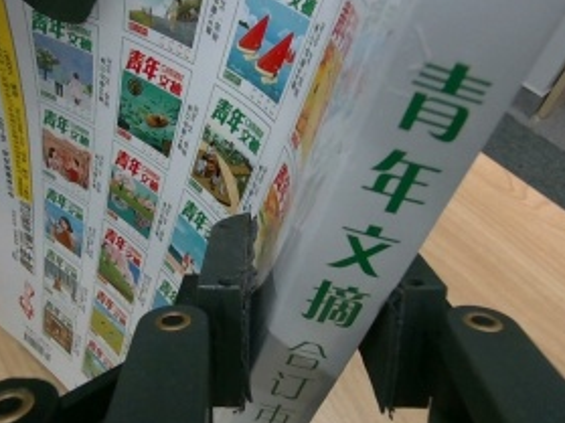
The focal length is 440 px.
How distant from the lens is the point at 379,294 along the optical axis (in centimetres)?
7.0

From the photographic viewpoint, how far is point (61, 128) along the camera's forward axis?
0.161 meters

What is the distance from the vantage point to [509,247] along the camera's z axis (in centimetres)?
35.0

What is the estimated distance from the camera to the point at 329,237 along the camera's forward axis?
0.064 m

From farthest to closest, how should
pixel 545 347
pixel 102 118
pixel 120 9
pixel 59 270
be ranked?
pixel 545 347
pixel 59 270
pixel 102 118
pixel 120 9

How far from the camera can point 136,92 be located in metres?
0.140

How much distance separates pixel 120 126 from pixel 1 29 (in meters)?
0.054

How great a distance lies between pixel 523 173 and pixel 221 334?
1372 millimetres

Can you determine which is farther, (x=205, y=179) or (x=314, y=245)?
(x=205, y=179)

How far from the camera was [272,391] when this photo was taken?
0.266 feet

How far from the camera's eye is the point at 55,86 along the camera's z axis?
0.152m

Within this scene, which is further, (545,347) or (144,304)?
(545,347)

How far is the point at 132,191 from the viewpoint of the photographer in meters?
0.158

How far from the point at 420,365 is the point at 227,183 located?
78 millimetres

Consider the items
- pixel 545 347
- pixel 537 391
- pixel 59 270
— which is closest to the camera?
pixel 537 391

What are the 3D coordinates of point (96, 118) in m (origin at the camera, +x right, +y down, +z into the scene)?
(-0.066, -0.033, 0.152)

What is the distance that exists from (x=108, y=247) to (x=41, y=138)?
0.050 meters

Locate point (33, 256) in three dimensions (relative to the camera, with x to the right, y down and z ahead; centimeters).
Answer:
(-12.3, 2.2, 21.0)

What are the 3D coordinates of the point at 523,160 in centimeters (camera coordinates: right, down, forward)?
(68.6, -14.4, 128.8)

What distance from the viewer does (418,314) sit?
75mm

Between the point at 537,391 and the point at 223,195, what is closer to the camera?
the point at 537,391

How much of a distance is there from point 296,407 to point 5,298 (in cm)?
23.5

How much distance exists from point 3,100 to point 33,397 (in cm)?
15.2
